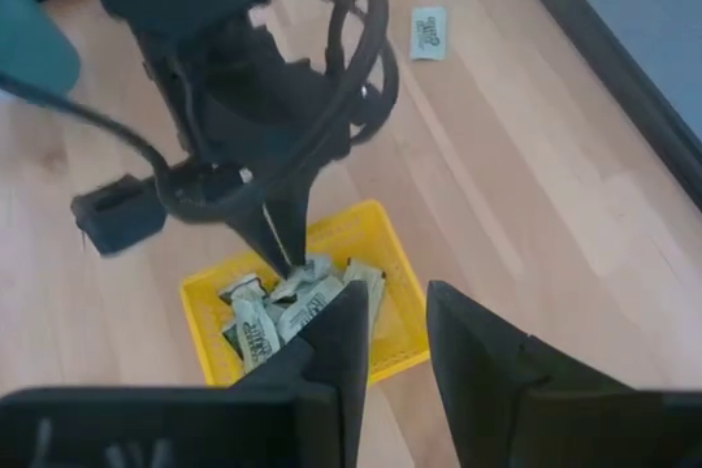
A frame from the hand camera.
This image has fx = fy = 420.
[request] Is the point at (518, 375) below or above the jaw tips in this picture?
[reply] below
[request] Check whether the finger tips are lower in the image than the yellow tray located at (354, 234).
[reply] yes
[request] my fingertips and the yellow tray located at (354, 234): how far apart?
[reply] 216 mm
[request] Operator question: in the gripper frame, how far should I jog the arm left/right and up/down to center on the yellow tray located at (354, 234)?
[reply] 7 mm left; 60 mm down
